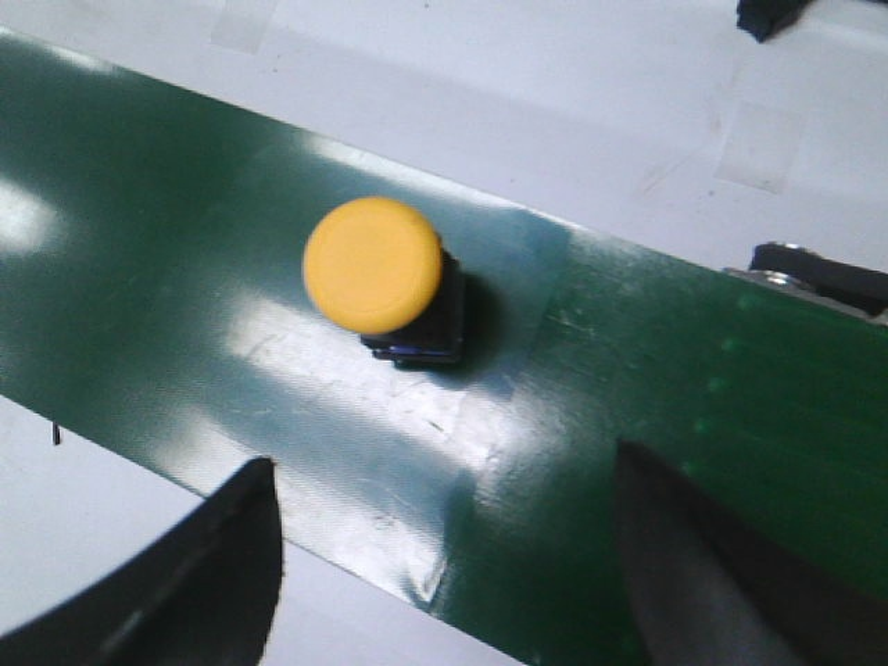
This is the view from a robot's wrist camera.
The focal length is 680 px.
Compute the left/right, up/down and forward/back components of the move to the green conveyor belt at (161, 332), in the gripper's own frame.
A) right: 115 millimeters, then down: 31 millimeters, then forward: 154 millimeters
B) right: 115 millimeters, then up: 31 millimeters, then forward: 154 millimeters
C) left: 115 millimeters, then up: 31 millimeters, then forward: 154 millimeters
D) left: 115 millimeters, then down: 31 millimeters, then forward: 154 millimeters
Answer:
D
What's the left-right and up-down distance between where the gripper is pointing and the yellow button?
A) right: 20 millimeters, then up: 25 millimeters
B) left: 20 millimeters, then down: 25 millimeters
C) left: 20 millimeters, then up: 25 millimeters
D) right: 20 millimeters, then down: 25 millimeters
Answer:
C
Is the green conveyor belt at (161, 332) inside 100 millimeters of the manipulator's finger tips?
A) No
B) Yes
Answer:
A
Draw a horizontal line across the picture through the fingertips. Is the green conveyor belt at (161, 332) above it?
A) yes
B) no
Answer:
A
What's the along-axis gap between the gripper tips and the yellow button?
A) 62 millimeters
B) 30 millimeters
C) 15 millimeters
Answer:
A
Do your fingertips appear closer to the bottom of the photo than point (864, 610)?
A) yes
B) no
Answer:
B
